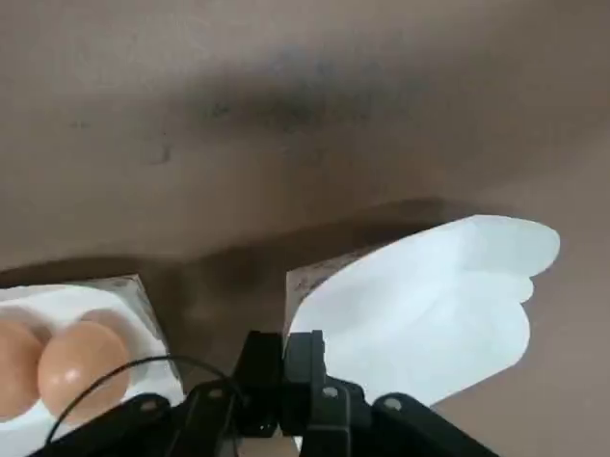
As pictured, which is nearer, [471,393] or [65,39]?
[65,39]

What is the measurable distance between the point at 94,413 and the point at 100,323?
47mm

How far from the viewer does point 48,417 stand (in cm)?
22.4

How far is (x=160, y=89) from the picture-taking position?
0.173 meters

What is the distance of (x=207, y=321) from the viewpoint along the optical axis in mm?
222

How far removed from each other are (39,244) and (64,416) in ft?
0.291

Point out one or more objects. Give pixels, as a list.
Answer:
- white box [417, 311]

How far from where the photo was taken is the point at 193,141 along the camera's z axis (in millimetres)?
183

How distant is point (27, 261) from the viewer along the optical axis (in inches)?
7.66

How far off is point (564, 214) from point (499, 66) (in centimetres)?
10.4

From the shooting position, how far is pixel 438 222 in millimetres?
218

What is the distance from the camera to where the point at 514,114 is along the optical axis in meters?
0.199

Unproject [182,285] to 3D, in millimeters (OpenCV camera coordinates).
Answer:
(-69, 32, 211)

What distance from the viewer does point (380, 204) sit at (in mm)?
209

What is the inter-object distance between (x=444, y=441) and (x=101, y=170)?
0.182 meters

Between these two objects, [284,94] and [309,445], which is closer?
[309,445]

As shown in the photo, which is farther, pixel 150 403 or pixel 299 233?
pixel 299 233

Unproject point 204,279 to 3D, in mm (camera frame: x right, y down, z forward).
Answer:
(-57, 29, 211)
